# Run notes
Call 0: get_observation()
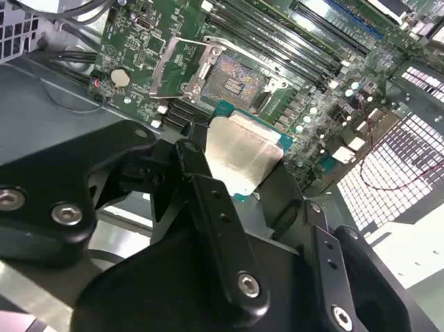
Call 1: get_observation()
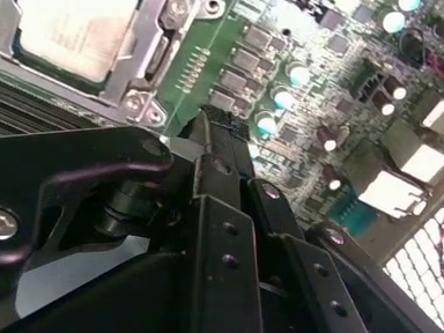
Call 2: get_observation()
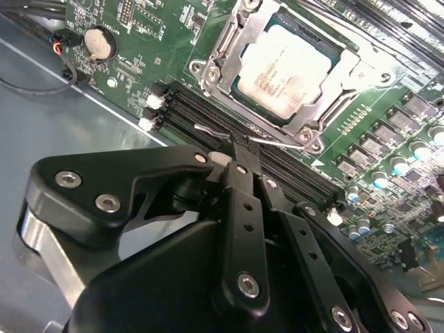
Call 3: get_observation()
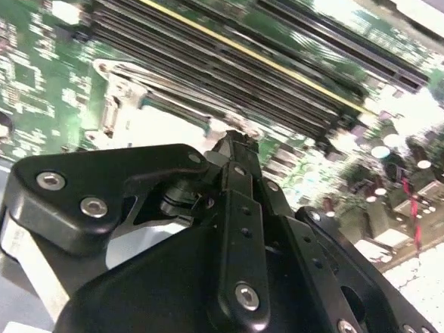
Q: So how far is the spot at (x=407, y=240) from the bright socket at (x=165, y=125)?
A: 164 millimetres
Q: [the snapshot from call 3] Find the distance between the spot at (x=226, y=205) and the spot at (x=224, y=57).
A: 90 millimetres
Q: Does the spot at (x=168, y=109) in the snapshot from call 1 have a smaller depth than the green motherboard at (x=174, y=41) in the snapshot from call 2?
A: no
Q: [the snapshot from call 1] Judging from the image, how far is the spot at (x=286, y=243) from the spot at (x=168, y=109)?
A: 122 millimetres
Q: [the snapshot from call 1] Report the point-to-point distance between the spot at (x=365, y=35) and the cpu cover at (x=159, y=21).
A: 85 millimetres
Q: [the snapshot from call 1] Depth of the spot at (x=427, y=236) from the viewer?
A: 195 millimetres
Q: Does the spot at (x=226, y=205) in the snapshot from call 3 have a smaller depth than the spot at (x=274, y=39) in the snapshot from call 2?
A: yes
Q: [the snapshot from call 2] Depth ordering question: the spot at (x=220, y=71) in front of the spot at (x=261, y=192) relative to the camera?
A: no
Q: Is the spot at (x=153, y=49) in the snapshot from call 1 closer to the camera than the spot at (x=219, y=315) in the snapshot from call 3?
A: no
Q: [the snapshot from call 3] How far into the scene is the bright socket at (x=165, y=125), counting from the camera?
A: 178 millimetres
